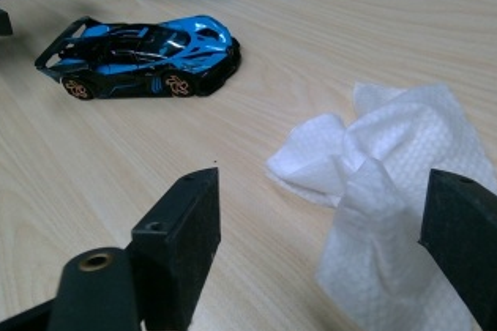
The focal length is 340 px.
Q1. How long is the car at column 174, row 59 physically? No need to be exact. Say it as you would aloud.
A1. One hundred fifty-three millimetres

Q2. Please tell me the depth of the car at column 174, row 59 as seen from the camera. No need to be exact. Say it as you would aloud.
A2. Two hundred thirty-four millimetres

